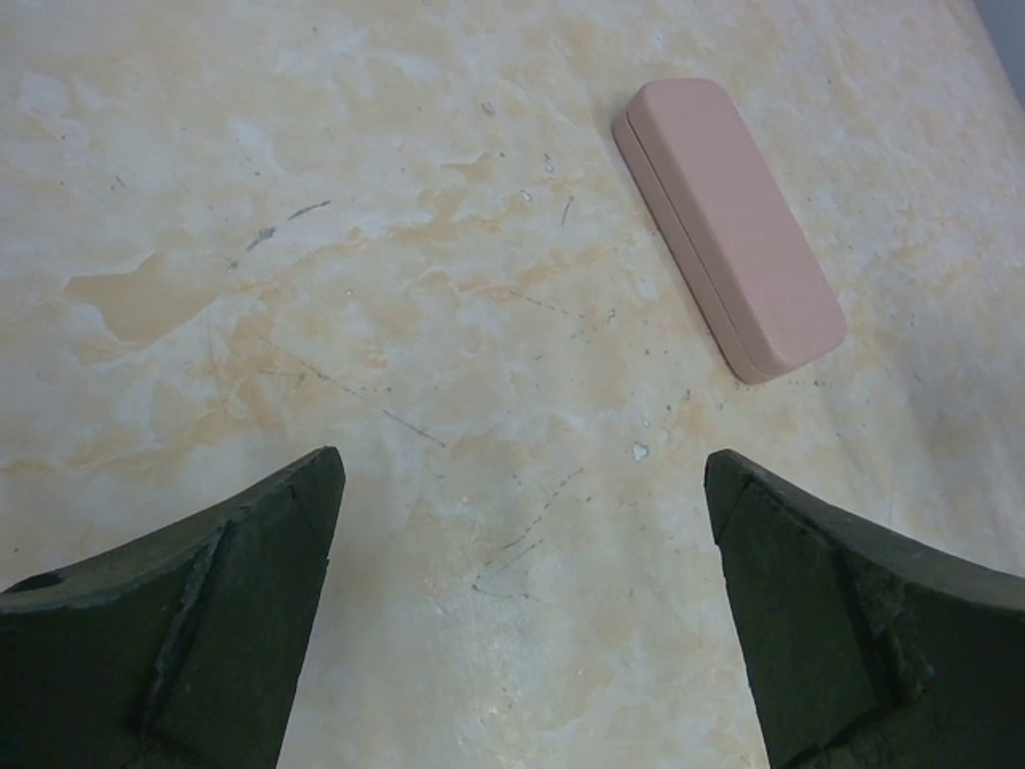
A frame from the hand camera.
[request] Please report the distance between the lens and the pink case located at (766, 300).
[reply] about 30.3 cm
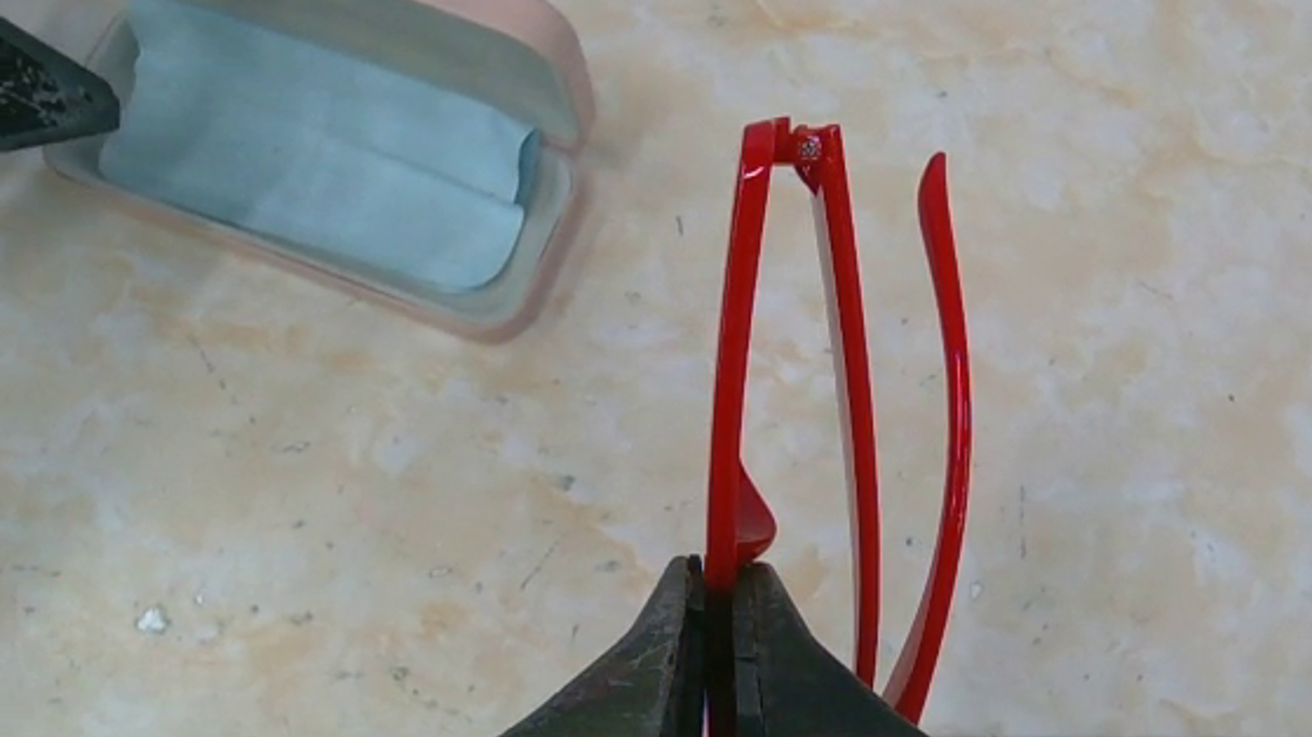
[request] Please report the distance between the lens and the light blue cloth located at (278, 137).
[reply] about 30.9 cm
